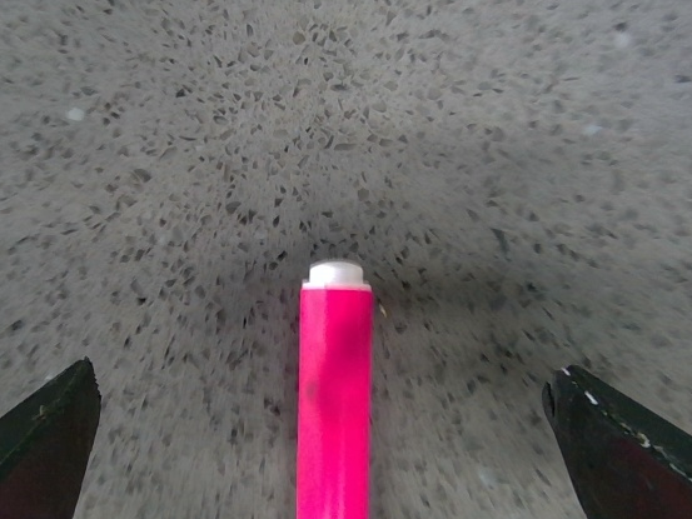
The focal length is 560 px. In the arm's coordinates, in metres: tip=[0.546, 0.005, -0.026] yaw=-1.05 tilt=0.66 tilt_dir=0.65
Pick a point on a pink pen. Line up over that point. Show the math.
Pink pen: pixel (334, 294)
Going straight down, the gripper lands at: (316, 384)
Offset right in the picture ~ 0.003 m
Offset up in the picture ~ 0.018 m
Picture right, in the arm's axes = (cos(yaw), sin(yaw)) = (cos(-1.05), sin(-1.05)) = (0.498, -0.867)
Picture up, in the arm's axes = (-sin(yaw), cos(yaw)) = (0.867, 0.498)
Move = offset right * picture right + offset up * picture up = 0.003 * (0.498, -0.867) + 0.018 * (0.867, 0.498) = (0.017, 0.006) m
Goal = tip + move = (0.546, 0.005) + (0.017, 0.006) = (0.563, 0.011) m
Length of the move = sqrt(0.017**2 + 0.006**2) = 0.018 m
Lined up to begin with (within 0.02 m)? 0.018 < 0.02, so yes
